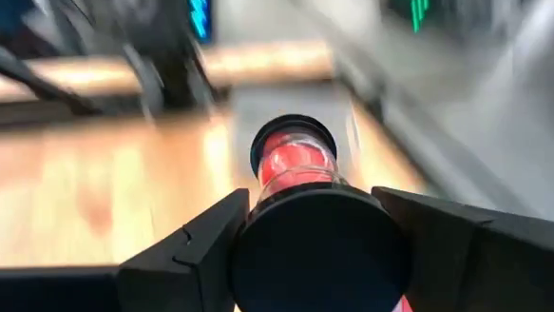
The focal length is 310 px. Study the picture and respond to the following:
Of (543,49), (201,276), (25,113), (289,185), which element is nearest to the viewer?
(201,276)

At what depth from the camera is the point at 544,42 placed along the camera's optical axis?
82.40 inches

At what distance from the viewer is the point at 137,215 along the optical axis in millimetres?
438

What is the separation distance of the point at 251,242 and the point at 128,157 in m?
0.499

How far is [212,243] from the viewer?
0.068 m

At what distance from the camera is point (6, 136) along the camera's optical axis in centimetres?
50.7

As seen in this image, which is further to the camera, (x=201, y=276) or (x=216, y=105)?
(x=216, y=105)

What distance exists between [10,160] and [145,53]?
0.853 ft

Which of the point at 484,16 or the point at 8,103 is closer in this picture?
the point at 8,103

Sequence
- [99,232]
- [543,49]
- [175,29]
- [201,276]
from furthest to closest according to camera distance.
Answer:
[543,49] → [175,29] → [99,232] → [201,276]

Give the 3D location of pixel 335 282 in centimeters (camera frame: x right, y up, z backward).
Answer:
(1.4, -3.1, -7.6)

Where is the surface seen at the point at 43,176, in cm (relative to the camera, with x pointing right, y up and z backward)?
(-34.8, -3.0, -46.5)

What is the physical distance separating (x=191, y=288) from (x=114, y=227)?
422 millimetres

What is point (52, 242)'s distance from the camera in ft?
1.297

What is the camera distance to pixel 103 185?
0.467 m

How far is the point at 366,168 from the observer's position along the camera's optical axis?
0.570 m

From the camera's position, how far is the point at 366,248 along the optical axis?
0.075 m

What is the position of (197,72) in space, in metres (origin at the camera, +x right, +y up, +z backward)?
(-0.142, 0.148, -0.549)

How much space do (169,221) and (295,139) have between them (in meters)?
0.353

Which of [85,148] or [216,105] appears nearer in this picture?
[85,148]

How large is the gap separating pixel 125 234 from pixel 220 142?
8.78 inches

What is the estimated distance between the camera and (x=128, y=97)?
605 mm

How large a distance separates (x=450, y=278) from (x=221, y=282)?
0.051 m
